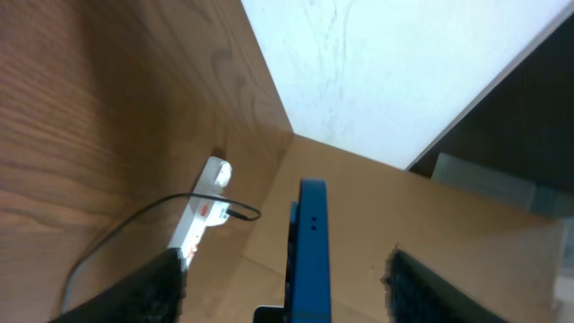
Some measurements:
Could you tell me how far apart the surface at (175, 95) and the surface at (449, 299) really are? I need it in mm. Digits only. 368
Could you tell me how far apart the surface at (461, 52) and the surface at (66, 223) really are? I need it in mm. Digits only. 479
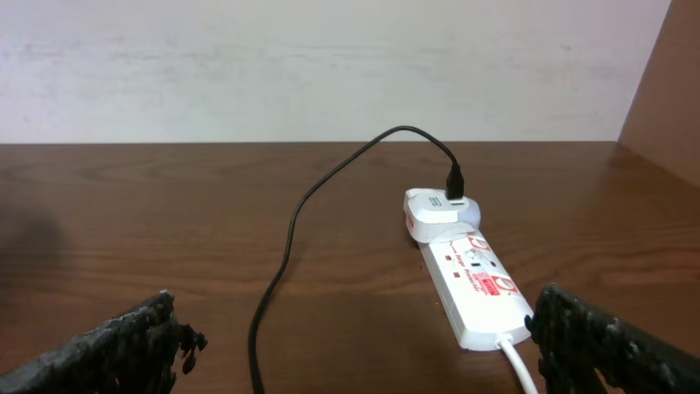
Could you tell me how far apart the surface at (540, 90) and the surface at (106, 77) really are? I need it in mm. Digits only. 711
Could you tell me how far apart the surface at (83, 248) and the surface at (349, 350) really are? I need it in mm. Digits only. 303
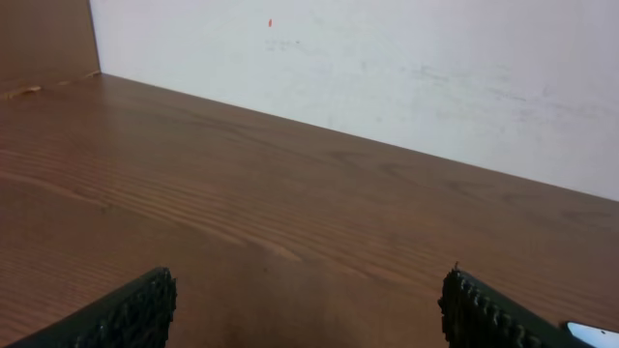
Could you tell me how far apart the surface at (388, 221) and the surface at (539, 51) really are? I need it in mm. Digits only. 383
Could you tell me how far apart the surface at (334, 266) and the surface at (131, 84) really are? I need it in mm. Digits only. 573
